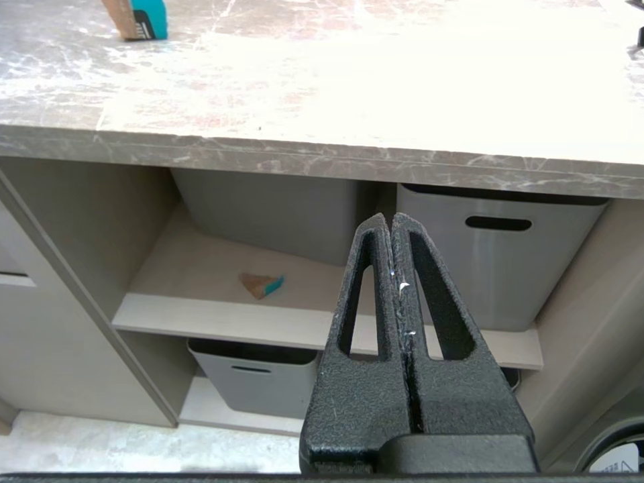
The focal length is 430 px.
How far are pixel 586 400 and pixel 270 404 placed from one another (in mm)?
649

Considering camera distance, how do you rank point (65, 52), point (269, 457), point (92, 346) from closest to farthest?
1. point (65, 52)
2. point (92, 346)
3. point (269, 457)

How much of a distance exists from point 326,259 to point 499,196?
39.4 cm

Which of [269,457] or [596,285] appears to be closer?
[596,285]

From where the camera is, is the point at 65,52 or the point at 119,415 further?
the point at 119,415

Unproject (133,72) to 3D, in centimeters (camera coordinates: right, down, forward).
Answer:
(-19.8, -17.7, 46.3)

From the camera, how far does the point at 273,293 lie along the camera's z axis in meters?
0.79

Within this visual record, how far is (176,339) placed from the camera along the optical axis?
1.00 metres

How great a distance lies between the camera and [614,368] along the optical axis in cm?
53.2

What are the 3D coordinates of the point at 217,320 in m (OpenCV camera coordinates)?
(-0.179, 0.136, 0.752)

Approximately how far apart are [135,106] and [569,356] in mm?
629

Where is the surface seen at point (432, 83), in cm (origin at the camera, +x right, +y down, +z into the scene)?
(11.1, -16.0, 42.6)

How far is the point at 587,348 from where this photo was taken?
0.54 metres

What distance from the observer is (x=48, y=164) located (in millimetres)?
587

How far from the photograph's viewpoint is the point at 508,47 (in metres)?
0.48

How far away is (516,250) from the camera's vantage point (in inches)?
21.45

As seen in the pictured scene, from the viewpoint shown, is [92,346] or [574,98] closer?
[574,98]

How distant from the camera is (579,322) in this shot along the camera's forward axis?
0.56 meters

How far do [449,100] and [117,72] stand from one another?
1.135ft

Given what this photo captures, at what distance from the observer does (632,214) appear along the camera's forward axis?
43.9 centimetres

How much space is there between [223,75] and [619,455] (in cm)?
57.7

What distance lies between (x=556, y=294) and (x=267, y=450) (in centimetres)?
74.9

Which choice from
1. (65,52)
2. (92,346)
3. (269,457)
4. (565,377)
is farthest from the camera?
(269,457)
